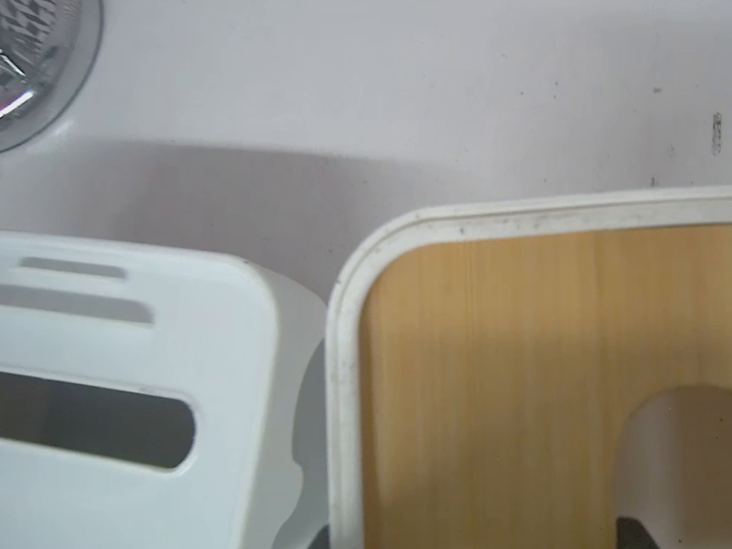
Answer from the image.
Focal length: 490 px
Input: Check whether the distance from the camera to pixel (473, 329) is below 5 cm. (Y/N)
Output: N
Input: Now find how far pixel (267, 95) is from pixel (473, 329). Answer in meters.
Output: Around 0.269 m.
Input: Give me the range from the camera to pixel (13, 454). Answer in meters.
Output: Close to 0.205 m.
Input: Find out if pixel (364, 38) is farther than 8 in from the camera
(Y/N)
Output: Y
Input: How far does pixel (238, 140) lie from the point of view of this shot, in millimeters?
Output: The depth is 314 mm.
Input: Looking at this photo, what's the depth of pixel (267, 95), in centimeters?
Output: 31.7 cm from the camera.
